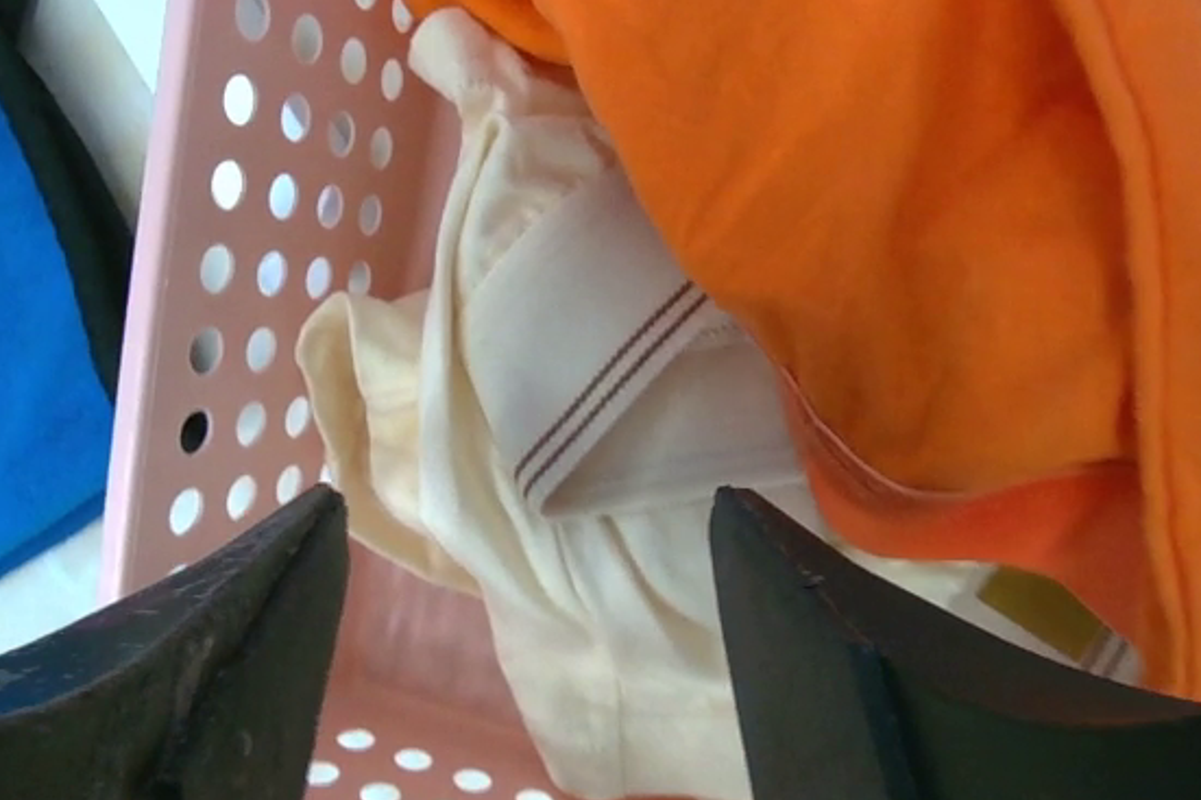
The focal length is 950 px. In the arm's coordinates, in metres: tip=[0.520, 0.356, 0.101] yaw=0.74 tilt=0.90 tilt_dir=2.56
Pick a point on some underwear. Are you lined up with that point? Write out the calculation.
Underwear: at (574, 432)
Spot straight below the gripper: (571, 486)
Gap right in the image ≈ 0.001 m
Gap up in the image ≈ 0.010 m
Image right, in the arm's axes = (cos(yaw), sin(yaw)) = (cos(0.74), sin(0.74)) = (0.738, 0.674)
Image up, in the arm's axes = (-sin(yaw), cos(yaw)) = (-0.674, 0.738)
Move = gap right × image right + gap up × image up = 0.001 × (0.738, 0.674) + 0.010 × (-0.674, 0.738) = (-0.006, 0.008) m
Target = tip + move = (0.520, 0.356) + (-0.006, 0.008) = (0.514, 0.364) m
Distance to move = √((-0.006)² + 0.008²) = 0.010 m
Lined up (within 0.02 m)? 0.010 < 0.02, so yes
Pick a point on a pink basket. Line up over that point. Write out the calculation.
Pink basket: at (223, 277)
Spot straight below the gripper: (571, 486)
Gap right in the image ≈ -0.060 m
Gap up in the image ≈ 0.037 m
Image right, in the arm's axes = (cos(yaw), sin(yaw)) = (cos(0.74), sin(0.74)) = (0.738, 0.674)
Image up, in the arm's axes = (-sin(yaw), cos(yaw)) = (-0.674, 0.738)
Move = gap right × image right + gap up × image up = -0.060 × (0.738, 0.674) + 0.037 × (-0.674, 0.738) = (-0.069, -0.013) m
Target = tip + move = (0.520, 0.356) + (-0.069, -0.013) = (0.451, 0.343) m
Distance to move = √((-0.069)² + (-0.013)²) = 0.070 m
Lined up to begin with (within 0.02 m)? 0.070 ≥ 0.02, so no
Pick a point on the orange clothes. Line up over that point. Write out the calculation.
Orange clothes: at (942, 173)
Spot straight below the gripper: (571, 486)
Gap right in the image ≈ 0.061 m
Gap up in the image ≈ 0.050 m
Image right, in the arm's axes = (cos(yaw), sin(yaw)) = (cos(0.74), sin(0.74)) = (0.738, 0.674)
Image up, in the arm's axes = (-sin(yaw), cos(yaw)) = (-0.674, 0.738)
Move = gap right × image right + gap up × image up = 0.061 × (0.738, 0.674) + 0.050 × (-0.674, 0.738) = (0.011, 0.078) m
Target = tip + move = (0.520, 0.356) + (0.011, 0.078) = (0.531, 0.434) m
Distance to move = √(0.011² + 0.078²) = 0.079 m
Lined up to begin with (within 0.02 m)? 0.079 ≥ 0.02, so no
